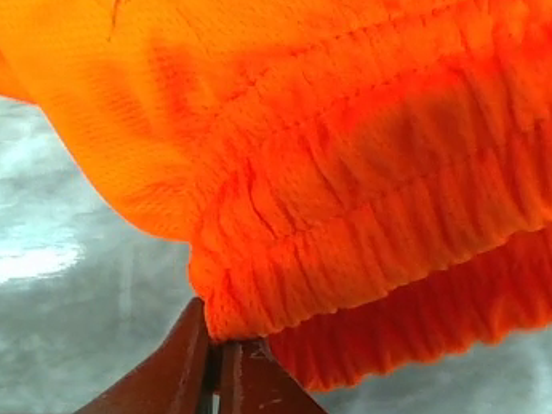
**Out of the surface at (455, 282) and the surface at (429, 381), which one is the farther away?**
The surface at (429, 381)

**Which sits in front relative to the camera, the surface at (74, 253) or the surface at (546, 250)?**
The surface at (546, 250)

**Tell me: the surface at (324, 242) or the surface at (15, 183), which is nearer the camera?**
The surface at (324, 242)

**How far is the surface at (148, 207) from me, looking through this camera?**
About 16.3 centimetres

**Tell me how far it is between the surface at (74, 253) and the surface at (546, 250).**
About 13.1 centimetres

